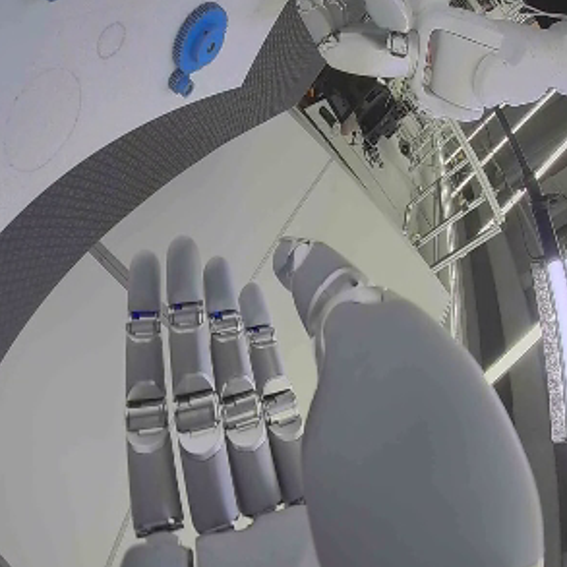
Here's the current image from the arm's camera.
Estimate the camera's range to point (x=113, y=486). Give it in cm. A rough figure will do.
~92 centimeters.
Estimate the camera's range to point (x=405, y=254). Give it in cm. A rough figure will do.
~138 centimeters.
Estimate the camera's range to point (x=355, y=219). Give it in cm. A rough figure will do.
~141 centimeters.
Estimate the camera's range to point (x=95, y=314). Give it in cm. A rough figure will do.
~90 centimeters.
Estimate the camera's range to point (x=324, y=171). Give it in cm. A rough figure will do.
~142 centimeters.
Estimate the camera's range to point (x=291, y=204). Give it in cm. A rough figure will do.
~142 centimeters.
